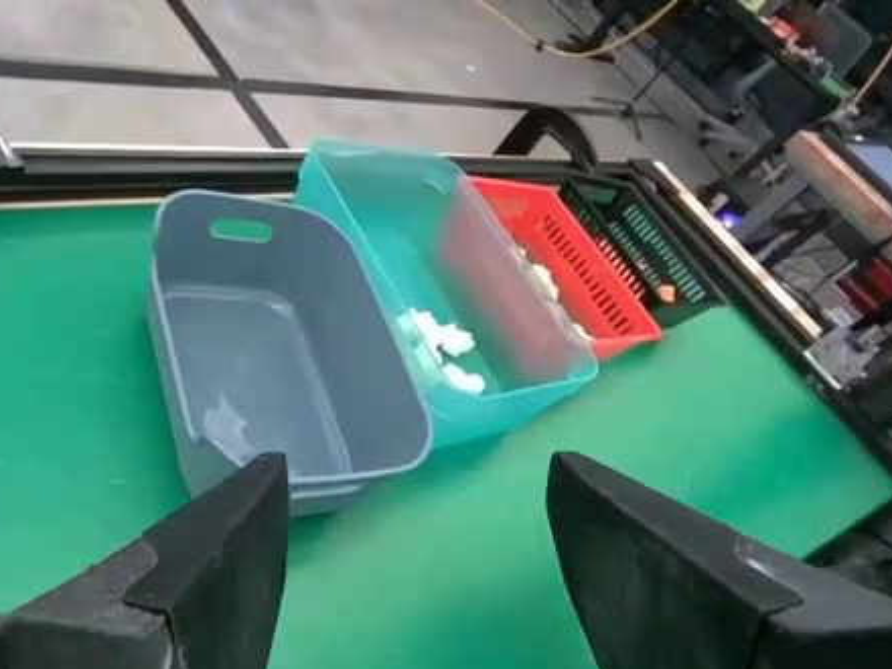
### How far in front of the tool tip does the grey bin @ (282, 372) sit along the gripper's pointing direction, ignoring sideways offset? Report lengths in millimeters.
228

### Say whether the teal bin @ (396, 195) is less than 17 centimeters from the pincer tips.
nope

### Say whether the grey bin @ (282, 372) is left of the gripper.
yep

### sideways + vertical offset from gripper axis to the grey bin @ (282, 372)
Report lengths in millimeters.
left 51, then down 63

